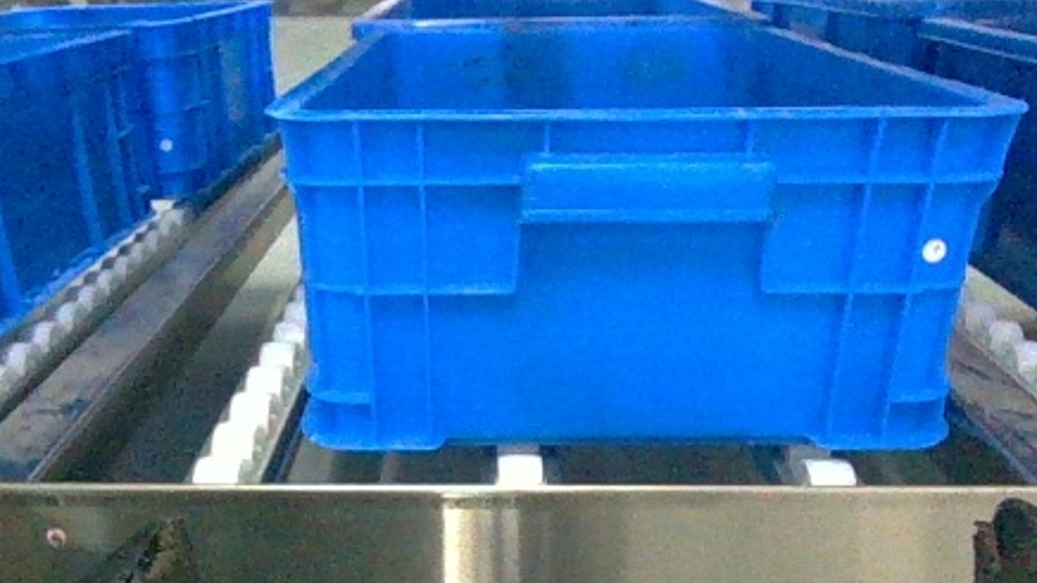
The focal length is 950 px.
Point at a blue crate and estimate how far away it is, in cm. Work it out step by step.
Pixel: (605, 229)
Opposite edges: (300, 234), (971, 234)
Apparent size = 971 - 300 = 671 px
Physical size ≈ 29.7 cm
Distance from the camera = focal length · physical size / apparent size = 950 · 29.7 / 671 = 42.0 cm
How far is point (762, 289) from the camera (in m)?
0.424
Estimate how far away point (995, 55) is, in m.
0.674
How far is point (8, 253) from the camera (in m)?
0.614
